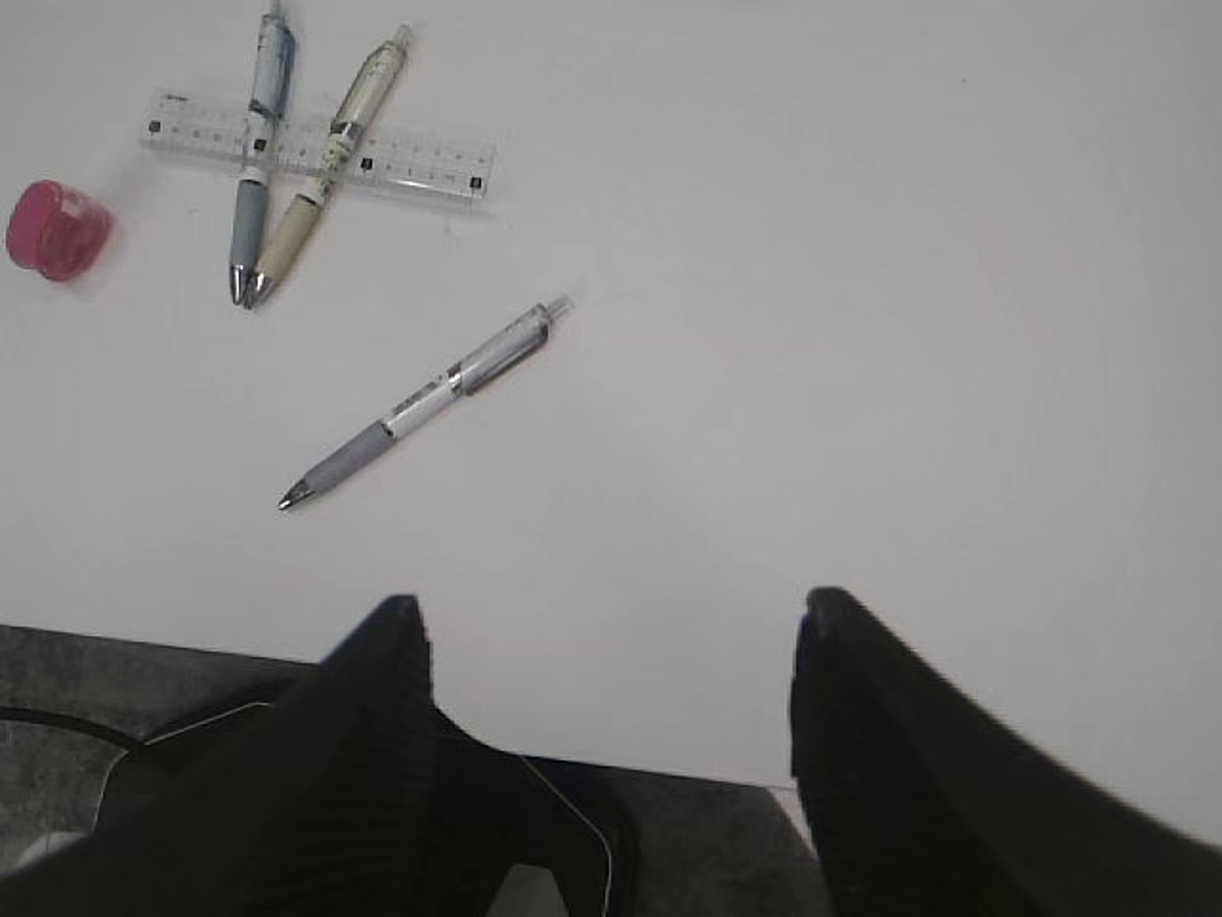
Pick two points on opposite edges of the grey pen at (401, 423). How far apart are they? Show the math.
Actual size ~ 14.9 cm
Edges: (283, 509), (570, 303)
Size in pixels = sqrt((570 - 283)**2 + (509 - 303)**2) = 353 px
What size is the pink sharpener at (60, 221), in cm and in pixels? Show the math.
Actual size ~ 3.8 cm
Edges: (37, 269), (76, 191)
Size in pixels = sqrt((76 - 37)**2 + (269 - 191)**2) = 87 px
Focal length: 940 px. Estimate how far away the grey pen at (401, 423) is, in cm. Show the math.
Depth = focal length * actual size / size in pixels = 940 * 14.9 / 353 = 39.7 cm
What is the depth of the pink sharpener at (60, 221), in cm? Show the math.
Depth = focal length * actual size / size in pixels = 940 * 3.8 / 87 = 41.1 cm
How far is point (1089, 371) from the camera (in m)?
0.391
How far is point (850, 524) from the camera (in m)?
0.385
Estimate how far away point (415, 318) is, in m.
0.412
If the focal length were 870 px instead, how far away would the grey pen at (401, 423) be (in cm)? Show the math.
Depth = focal length * actual size / size in pixels = 870 * 14.9 / 353 = 36.7 cm
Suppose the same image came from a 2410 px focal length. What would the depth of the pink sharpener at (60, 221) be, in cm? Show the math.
Depth = focal length * actual size / size in pixels = 2410 * 3.8 / 87 = 105.3 cm
